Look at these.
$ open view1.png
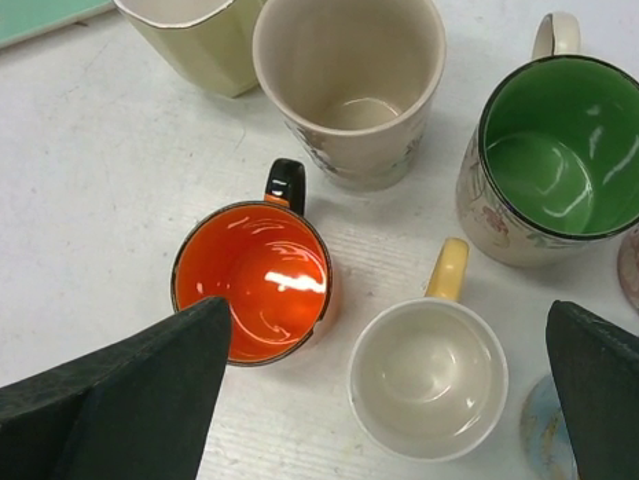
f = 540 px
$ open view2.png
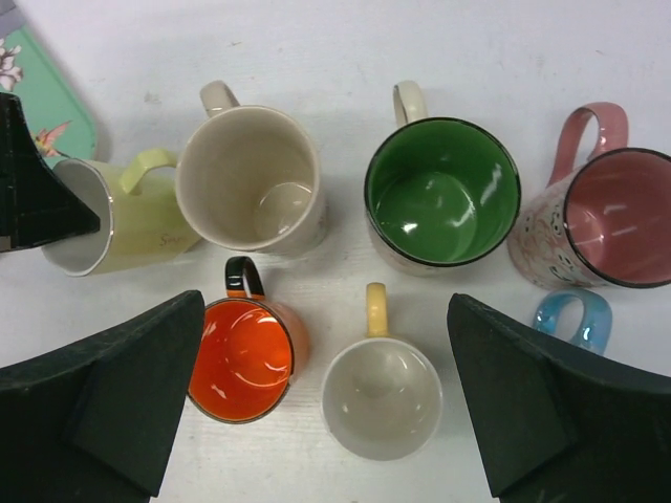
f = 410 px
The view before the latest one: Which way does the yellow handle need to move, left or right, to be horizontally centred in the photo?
left
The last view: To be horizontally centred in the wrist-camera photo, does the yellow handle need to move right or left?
right
